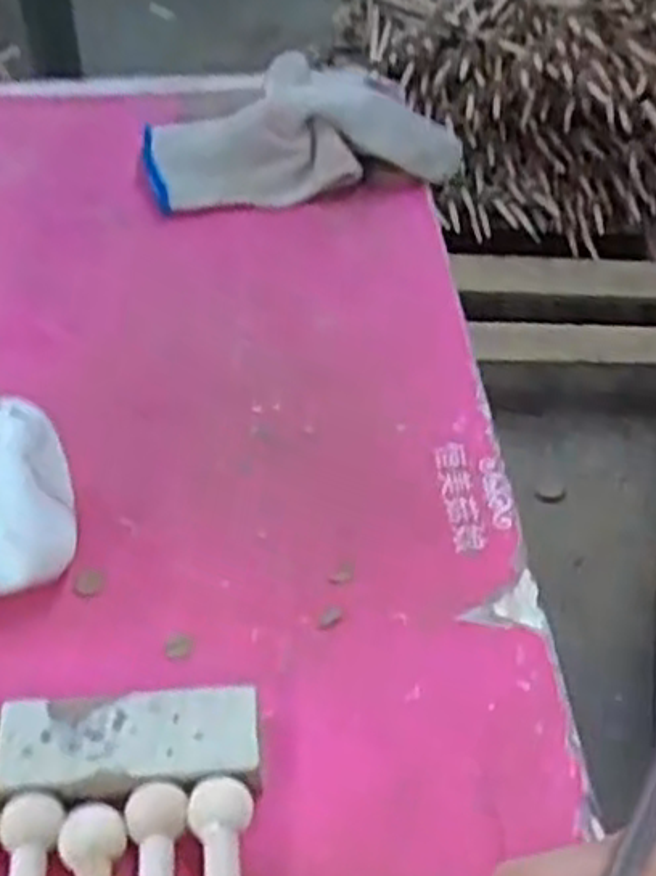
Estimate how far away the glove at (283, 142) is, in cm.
57.5
